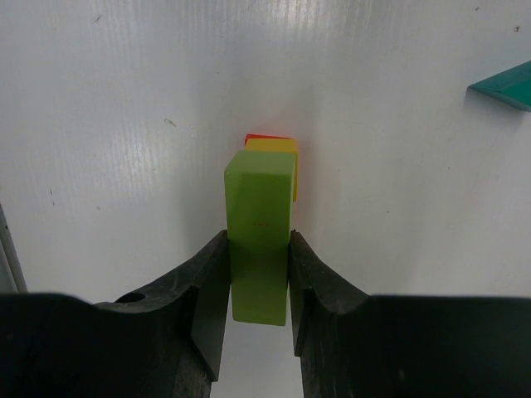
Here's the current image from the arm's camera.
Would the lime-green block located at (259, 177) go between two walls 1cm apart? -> Nope.
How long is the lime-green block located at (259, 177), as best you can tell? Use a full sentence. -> In real life, the lime-green block located at (259, 177) is about 7.6cm long.
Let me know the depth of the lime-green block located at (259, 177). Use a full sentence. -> The lime-green block located at (259, 177) lies at roughly 11.4cm from the camera.
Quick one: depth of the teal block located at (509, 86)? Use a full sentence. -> Judging by eye, the teal block located at (509, 86) is 14.3cm from the camera.
